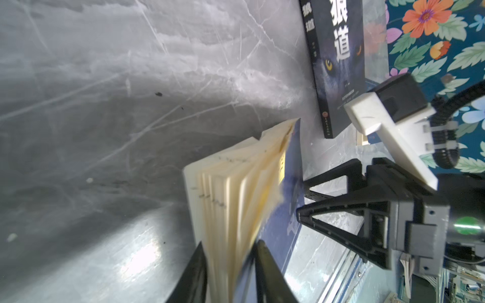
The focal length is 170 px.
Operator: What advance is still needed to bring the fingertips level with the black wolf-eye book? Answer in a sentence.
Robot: For the fingertips to be even with the black wolf-eye book, the arm must advance 9.3 inches.
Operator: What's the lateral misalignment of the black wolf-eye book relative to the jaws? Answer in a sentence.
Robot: Relative to the jaws, the side-to-side position of the black wolf-eye book is 5.8 inches right.
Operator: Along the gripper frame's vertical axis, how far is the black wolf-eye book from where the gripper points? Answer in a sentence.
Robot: In the gripper frame, the black wolf-eye book's up/down displacement from the approach line is 5.6 inches up.
